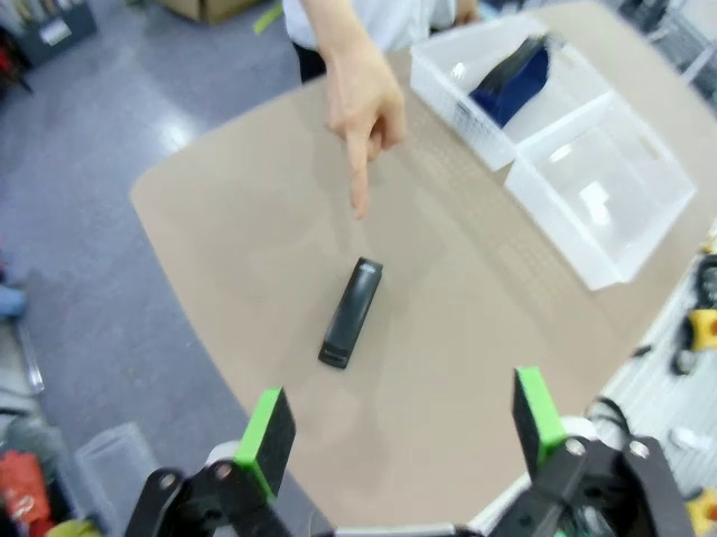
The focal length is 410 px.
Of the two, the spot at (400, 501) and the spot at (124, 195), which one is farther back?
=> the spot at (124, 195)
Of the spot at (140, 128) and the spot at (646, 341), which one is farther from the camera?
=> the spot at (140, 128)
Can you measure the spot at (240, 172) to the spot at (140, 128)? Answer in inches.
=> approx. 59.5 in
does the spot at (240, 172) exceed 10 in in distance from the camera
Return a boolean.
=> true
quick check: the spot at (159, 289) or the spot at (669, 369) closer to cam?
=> the spot at (669, 369)
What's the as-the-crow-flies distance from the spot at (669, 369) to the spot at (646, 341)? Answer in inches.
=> approx. 3.2 in
